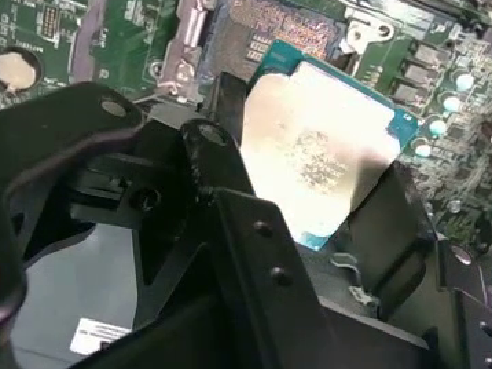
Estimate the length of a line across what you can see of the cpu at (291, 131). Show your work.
Actual size: about 4.1 cm
Endpoints: (246, 98), (366, 186)
Size in the image = sqrt((366 - 246)^2 + (186 - 98)^2) = 149 px
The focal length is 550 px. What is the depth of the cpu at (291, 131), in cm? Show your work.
Depth = focal length * actual size / size in the image = 550 * 4.1 / 149 = 15.1 cm
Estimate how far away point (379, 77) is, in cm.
26.9
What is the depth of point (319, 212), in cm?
15.6
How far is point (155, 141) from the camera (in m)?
0.11
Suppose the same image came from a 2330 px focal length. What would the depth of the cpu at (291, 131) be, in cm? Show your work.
Depth = focal length * actual size / size in the image = 2330 * 4.1 / 149 = 64.1 cm
